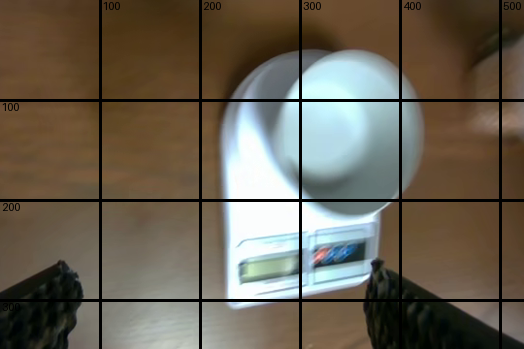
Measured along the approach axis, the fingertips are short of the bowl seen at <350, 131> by 197 millimetres.
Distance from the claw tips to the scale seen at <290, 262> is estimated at 211 millimetres.
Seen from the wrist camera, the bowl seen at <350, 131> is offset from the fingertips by 111 millimetres to the right.
